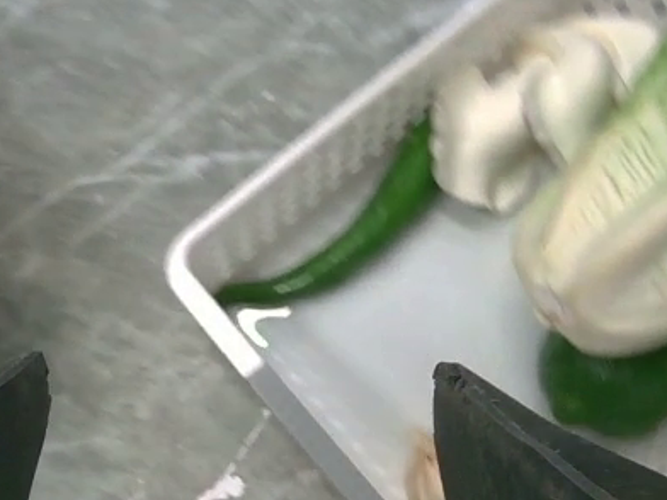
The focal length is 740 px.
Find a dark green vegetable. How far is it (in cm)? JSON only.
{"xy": [407, 191], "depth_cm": 37.7}
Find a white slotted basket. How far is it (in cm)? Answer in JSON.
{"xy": [337, 354], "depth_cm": 38.4}
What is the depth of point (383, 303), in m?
0.390
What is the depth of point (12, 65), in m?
0.440
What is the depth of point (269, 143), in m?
0.421
